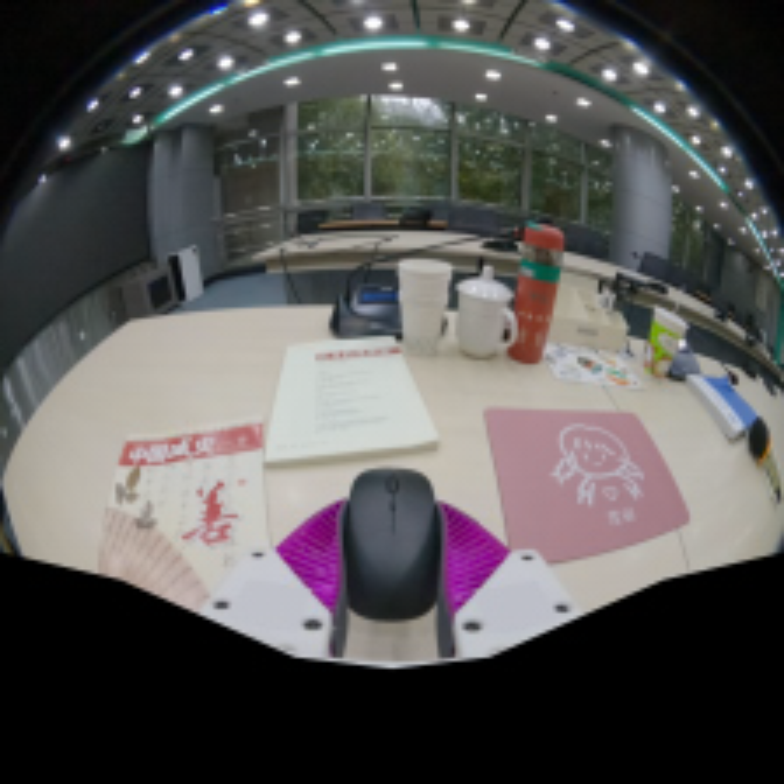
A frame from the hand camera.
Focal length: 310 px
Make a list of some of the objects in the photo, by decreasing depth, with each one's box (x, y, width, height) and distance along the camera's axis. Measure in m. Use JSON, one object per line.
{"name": "black electronic device", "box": [399, 206, 31, 22], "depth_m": 2.359}
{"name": "beige tissue box", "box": [550, 273, 76, 77], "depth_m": 0.513}
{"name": "sticker sheet", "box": [546, 343, 98, 45], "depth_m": 0.468}
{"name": "white paper cup", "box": [399, 294, 45, 63], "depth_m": 0.445}
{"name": "white lidded mug", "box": [455, 266, 63, 91], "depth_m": 0.418}
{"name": "white paper booklet", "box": [266, 336, 172, 126], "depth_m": 0.378}
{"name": "red bottle", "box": [508, 224, 56, 140], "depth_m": 0.366}
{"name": "pink mouse pad", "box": [486, 410, 204, 154], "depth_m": 0.268}
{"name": "sticker sheet", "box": [98, 424, 172, 185], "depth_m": 0.232}

